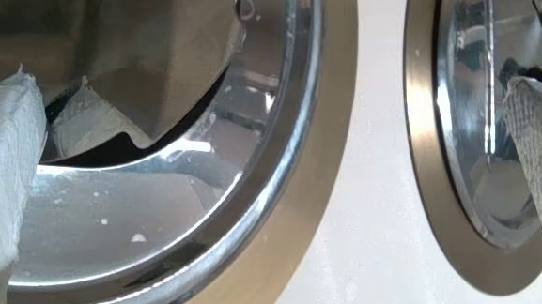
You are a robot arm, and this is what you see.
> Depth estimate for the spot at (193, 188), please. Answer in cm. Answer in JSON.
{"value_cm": 23.5}
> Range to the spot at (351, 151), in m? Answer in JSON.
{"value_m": 0.323}
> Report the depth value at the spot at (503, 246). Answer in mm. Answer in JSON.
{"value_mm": 458}
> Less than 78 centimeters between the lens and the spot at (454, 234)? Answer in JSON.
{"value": true}
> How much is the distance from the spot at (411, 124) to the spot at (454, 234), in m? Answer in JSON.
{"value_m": 0.086}
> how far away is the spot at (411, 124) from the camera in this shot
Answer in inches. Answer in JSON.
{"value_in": 14.5}
